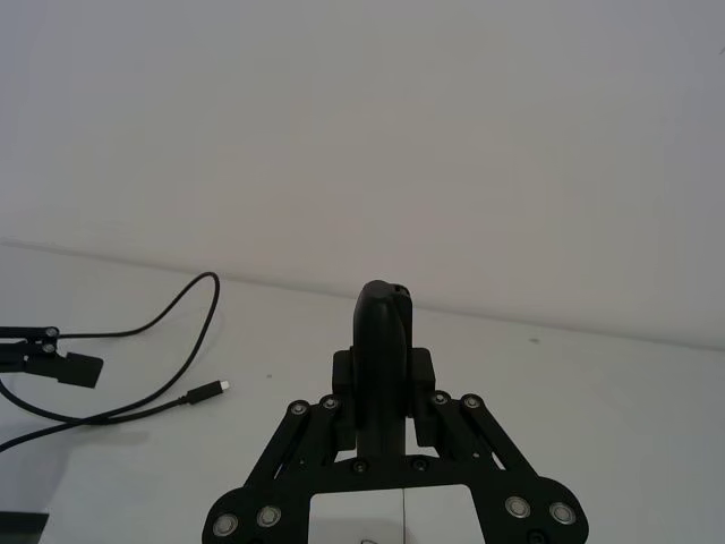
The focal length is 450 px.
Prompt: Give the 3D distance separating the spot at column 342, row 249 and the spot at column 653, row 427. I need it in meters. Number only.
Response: 0.358

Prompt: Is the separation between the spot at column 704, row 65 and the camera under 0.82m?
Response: Yes

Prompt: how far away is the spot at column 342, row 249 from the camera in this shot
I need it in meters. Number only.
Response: 0.548

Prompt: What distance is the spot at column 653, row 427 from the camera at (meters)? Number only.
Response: 0.357

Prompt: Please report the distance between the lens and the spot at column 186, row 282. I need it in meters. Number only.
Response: 0.547

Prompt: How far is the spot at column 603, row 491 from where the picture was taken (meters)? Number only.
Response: 0.303

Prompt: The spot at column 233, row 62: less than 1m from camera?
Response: Yes

